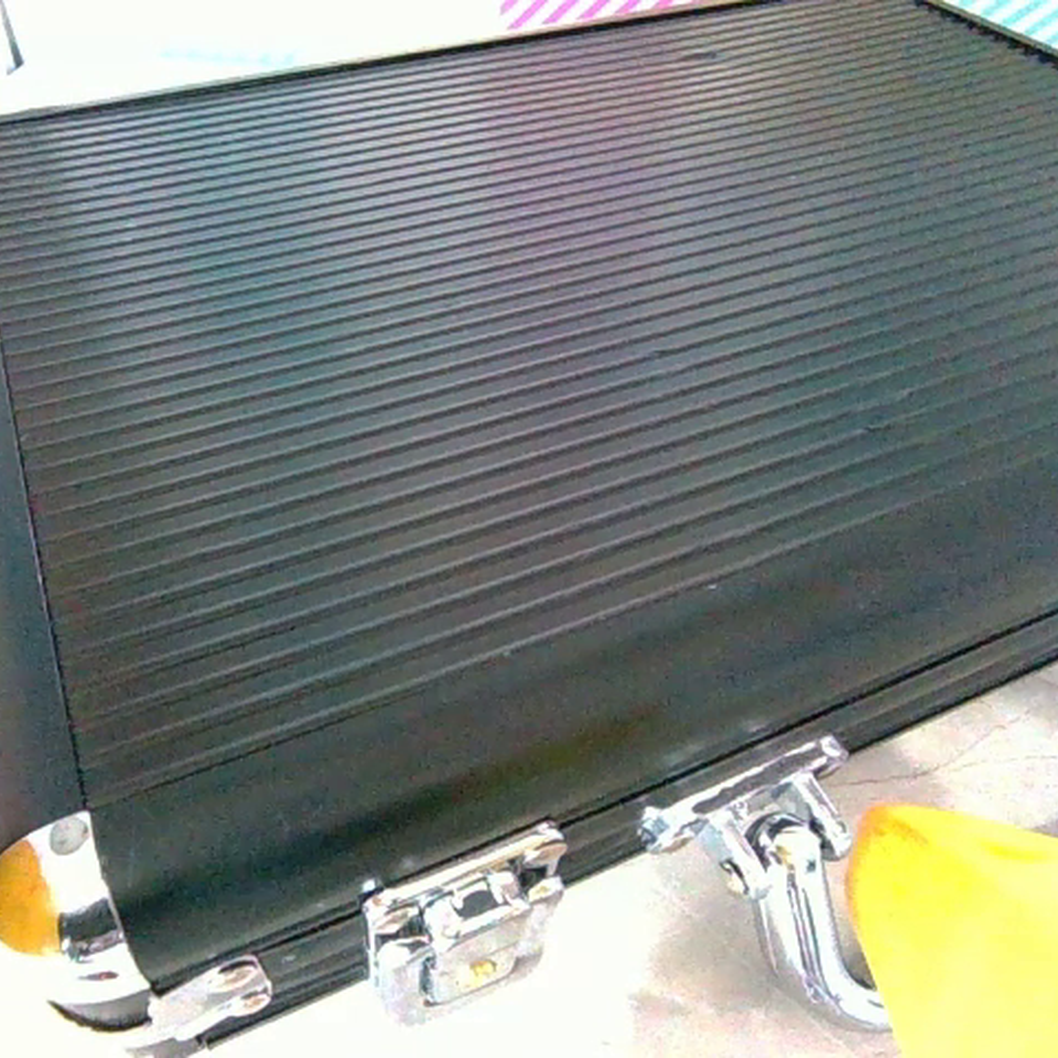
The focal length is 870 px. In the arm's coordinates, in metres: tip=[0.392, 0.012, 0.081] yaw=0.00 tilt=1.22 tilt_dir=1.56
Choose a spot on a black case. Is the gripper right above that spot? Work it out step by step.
Black case: at (483, 439)
Going straight down, the gripper lands at: (408, 896)
Error right in the image ≈ 0.011 m
Error up in the image ≈ 0.062 m
Image right, in the arm's axes = (cos(yaw), sin(yaw)) = (cos(0.00), sin(0.00)) = (1.000, 0.000)
Image up, in the arm's axes = (-sin(yaw), cos(yaw)) = (0.000, 1.000)
Move = error right × image right + error up × image up = 0.011 × (1.000, 0.000) + 0.062 × (0.000, 1.000) = (0.011, 0.062) m
Goal = tip + move = (0.392, 0.012) + (0.011, 0.062) = (0.403, 0.074) m
Length of the move = √(0.011² + 0.062²) = 0.063 m
Lined up (within 0.02 m)? 0.063 ≥ 0.02, so no
